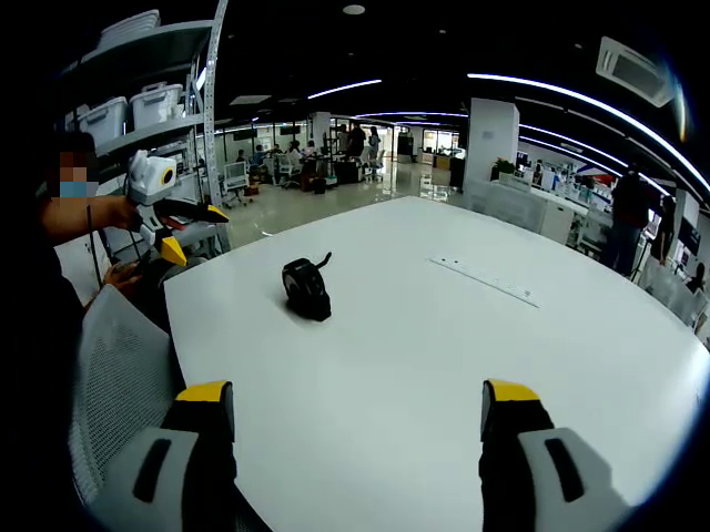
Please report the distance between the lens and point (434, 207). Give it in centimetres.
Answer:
101.4 centimetres
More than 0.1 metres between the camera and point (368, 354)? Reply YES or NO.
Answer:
YES
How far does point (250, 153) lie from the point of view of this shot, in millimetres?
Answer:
4983 millimetres
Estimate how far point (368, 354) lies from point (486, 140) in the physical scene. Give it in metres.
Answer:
5.588 metres
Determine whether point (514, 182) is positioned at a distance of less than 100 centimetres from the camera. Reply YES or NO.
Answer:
NO
